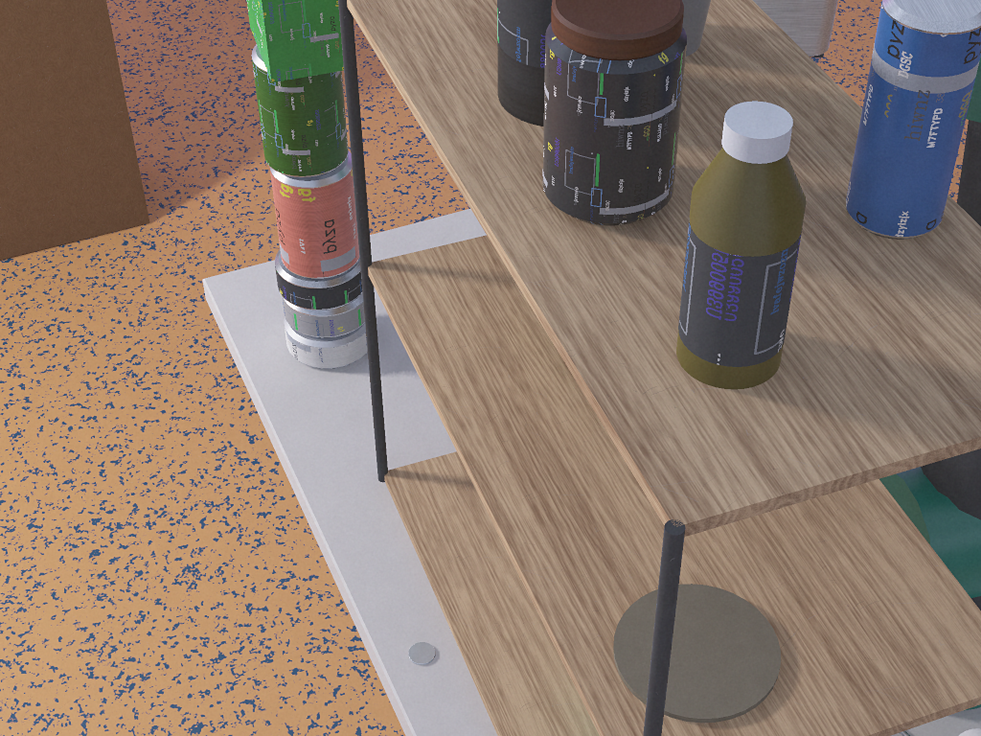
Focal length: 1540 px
Input: What's the z-distance of the coaster at (704, 655) from the camera?
Output: 92 centimeters
Input: Pick the nearer of the point at (349, 356) and the bottle at (741, 252).
Output: the bottle at (741, 252)
Input: How far is the point at (30, 547) from where the picture was taken?
Output: 245 centimeters
